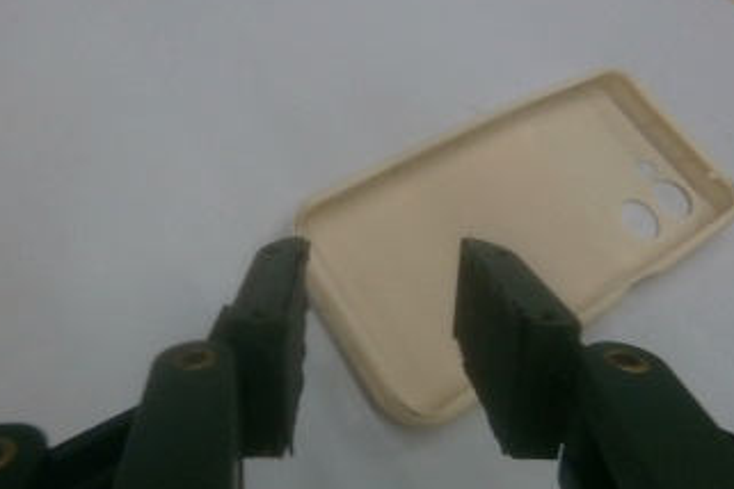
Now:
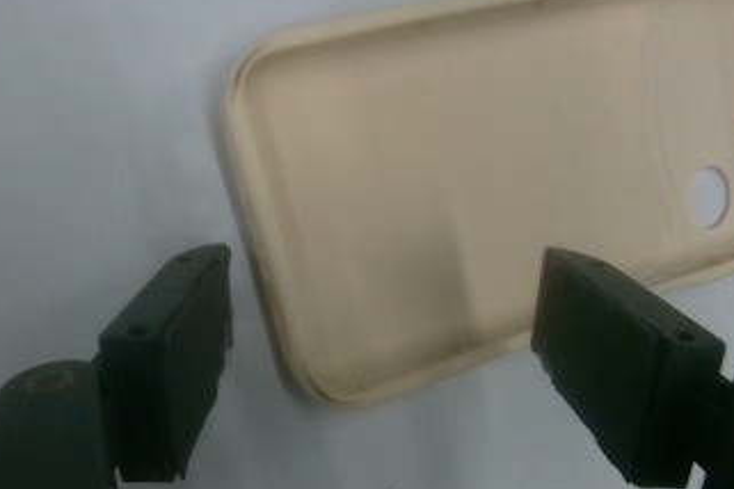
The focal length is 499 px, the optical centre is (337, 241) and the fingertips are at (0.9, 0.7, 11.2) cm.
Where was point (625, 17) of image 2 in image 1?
[519, 134]
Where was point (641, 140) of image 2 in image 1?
[568, 197]
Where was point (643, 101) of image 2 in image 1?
[556, 174]
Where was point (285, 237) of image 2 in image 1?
[353, 313]
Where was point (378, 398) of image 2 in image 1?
[459, 411]
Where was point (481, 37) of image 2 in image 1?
[433, 169]
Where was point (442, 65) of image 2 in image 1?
[416, 190]
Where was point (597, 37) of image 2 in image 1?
[507, 150]
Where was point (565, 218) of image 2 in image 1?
[540, 256]
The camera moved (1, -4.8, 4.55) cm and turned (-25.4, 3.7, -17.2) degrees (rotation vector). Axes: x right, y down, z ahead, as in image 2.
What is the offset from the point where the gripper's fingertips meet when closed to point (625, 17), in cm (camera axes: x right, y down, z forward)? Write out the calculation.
Match in image 1: (519, 134)
Lens distortion: small
Corrected for the turn = (519, 134) rotated by (25.4, -3.7, 17.2) degrees = (578, -59)
Shift in y = -59 − 17 = -76 px
Pixels from centre = -59 − 241 = -300 px
Depth = (focal length × move down − pixels from centre × move ahead) / shift = (499 × (-4.8) − (-300) × 4.55) / (-76) = (-2395.2 − (-1365)) / (-76) = -1030.2 / (-76) = 13.6 cm
Right of the camera = (x − centre x) × depth / focal length = (625 − 337) × 13.6 / 499 = 7.8 cm
Down from the camera = (y − centre y) × depth / focal length = (17 − 241) × 13.6 / 499 = -6.1 cm
Offset = (right, down, depth) − fingertips = (7.8, -6.1, 13.6) − (0.9, 0.7, 11.2) = (6.9, -6.8, 2.4) cm
Between the fingers? no
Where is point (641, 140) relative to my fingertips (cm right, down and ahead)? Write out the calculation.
Match in image 1: (568, 197)
Lens distortion: small
Corrected for the turn = (568, 197) rotated by (25.4, -3.7, 17.2) degrees = (592, 35)
Shift in y = 35 − 140 = -105 px
Pixels from centre = 35 − 241 = -206 px
Depth = (focal length × move down − pixels from centre × move ahead) / shift = (499 × (-4.8) − (-206) × 4.55) / (-105) = (-2395.2 − (-937.3)) / (-105) = -1457.9 / (-105) = 13.9 cm
Right of the camera = (x − centre x) × depth / focal length = (641 − 337) × 13.9 / 499 = 8.5 cm
Down from the camera = (y − centre y) × depth / focal length = (140 − 241) × 13.9 / 499 = -2.8 cm
Offset = (right, down, depth) − fingertips = (8.5, -2.8, 13.9) − (0.9, 0.7, 11.2) = (7.6, -3.5, 2.7) cm
Between the fingers? no
